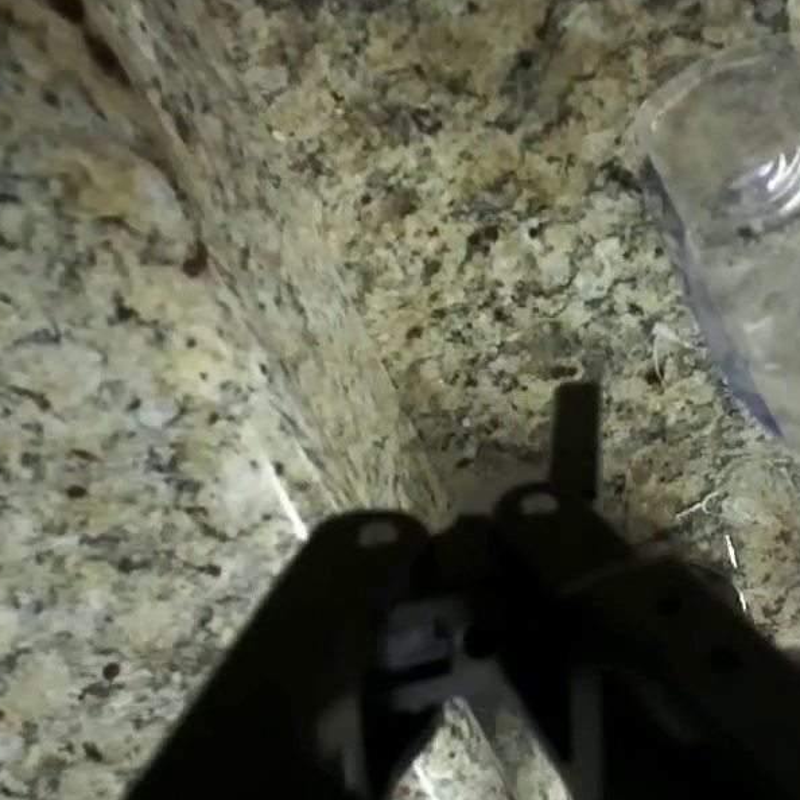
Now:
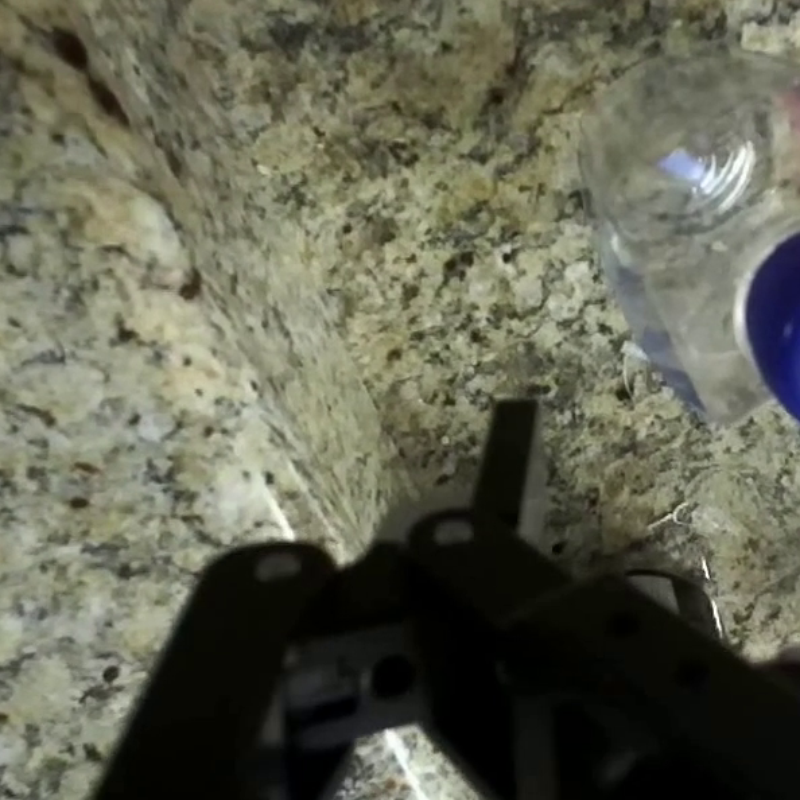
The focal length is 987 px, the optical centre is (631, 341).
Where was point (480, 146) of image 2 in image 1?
[507, 113]
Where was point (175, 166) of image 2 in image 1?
[184, 131]
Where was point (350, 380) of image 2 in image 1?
[368, 359]
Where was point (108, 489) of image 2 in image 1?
[107, 478]
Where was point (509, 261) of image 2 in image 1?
[536, 236]
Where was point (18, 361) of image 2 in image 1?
[9, 340]
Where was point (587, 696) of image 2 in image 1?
on the gripper
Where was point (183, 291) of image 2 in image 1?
[187, 267]
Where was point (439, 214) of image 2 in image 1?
[463, 186]
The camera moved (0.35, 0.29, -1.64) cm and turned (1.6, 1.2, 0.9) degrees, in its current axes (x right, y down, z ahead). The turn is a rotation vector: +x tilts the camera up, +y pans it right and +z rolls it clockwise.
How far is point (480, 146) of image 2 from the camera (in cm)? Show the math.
In image 1: (507, 113)
Lens distortion: small
Corrected for the turn = (507, 113) rotated by (-1.6, -1.2, -0.9) degrees = (483, 143)
Disparity in x = 483 - 480 = 3 px, too small to triangulate
Estimated depth ~ 30.4 cm
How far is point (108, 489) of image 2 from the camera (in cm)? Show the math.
In image 1: (107, 478)
Lens distortion: small
Corrected for the turn = (107, 478) rotated by (-1.6, -1.2, -0.9) degrees = (80, 516)
Disparity in x = 80 - 108 = -28 px
Pixels from centre = 80 - 631 = -551 px
Depth = (focal length * move right - pixels from centre * move ahead) / disparity = (987 * 0.35 - (-551) * (-1.64)) / (-28) = (345.45 - 903.64) / (-28) = -558.19 / (-28) = 19.9 cm
